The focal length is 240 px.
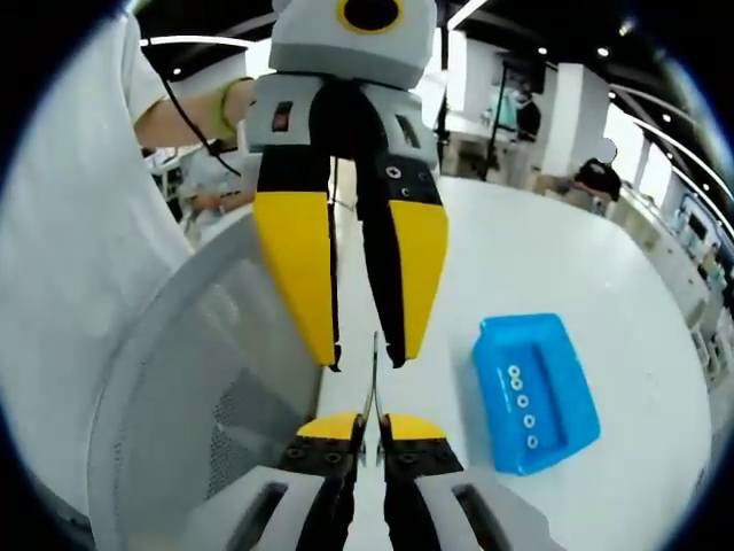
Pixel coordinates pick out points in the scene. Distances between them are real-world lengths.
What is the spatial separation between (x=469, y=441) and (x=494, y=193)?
0.668m

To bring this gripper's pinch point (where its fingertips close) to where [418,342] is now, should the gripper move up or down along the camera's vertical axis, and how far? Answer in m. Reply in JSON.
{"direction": "up", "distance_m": 0.047}

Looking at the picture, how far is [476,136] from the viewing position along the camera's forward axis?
1.571 m

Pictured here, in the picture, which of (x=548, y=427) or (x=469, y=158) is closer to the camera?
(x=548, y=427)

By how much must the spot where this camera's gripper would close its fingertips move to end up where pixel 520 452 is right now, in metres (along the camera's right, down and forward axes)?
(0.125, 0.074, 0.021)

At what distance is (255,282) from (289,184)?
7.85 inches

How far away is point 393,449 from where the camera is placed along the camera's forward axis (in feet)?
0.237

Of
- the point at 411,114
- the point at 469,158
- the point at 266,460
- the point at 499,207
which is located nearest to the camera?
the point at 411,114

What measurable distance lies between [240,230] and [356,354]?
0.607 feet

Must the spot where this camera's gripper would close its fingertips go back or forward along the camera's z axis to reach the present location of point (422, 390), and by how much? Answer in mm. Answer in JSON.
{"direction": "forward", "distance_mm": 117}

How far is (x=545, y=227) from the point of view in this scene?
49.4 cm

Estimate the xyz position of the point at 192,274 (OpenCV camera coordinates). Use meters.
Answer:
(-0.152, -0.017, 0.167)

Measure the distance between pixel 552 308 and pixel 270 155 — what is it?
421mm

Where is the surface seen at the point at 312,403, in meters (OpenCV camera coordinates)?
(-0.064, 0.122, 0.248)

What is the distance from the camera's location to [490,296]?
1.096 feet

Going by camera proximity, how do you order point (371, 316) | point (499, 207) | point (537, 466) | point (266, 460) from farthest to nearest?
point (499, 207)
point (371, 316)
point (266, 460)
point (537, 466)

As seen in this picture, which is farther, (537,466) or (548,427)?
(548,427)

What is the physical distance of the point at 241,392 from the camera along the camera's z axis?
7.89 inches

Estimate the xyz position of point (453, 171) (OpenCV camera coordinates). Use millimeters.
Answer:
(948, -1393, 2379)

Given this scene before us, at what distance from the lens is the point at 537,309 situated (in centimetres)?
31.6

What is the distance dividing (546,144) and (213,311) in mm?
4801

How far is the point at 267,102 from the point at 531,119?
2506 mm

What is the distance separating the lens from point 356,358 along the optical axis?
0.269m

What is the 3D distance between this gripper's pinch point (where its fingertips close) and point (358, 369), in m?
0.138

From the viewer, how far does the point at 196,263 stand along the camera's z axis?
171mm

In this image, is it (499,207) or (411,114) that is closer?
(411,114)

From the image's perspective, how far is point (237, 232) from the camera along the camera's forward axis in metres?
0.210
